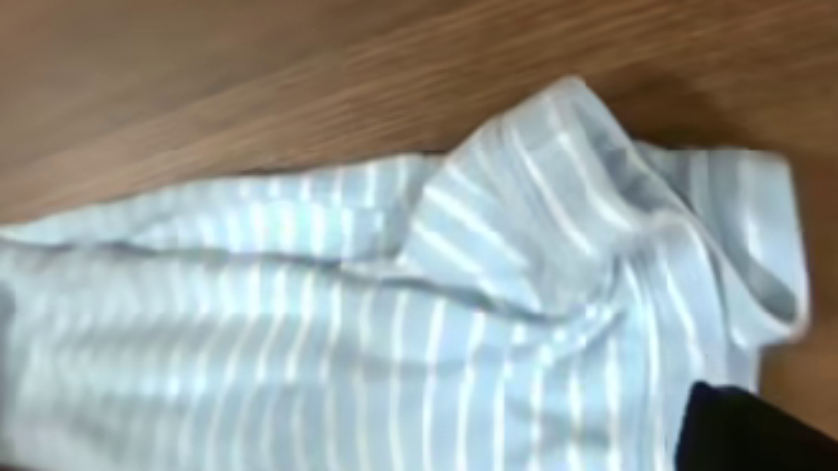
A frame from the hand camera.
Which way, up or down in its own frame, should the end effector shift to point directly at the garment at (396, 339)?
Down.

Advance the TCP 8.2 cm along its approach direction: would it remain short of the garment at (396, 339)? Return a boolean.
True

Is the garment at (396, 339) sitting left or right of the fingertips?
Right.

